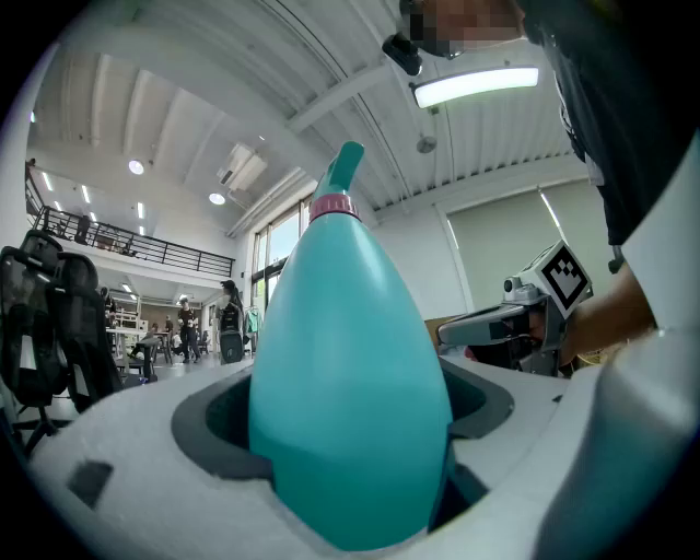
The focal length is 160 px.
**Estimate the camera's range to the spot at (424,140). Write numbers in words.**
One hundred twelve centimetres.

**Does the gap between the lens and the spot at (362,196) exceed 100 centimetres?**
Yep.

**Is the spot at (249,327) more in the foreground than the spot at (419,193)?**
Nope.

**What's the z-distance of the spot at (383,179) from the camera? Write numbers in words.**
Two hundred four centimetres.

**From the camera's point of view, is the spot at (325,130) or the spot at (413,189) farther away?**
The spot at (413,189).

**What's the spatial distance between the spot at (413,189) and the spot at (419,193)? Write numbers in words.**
Fourteen centimetres.

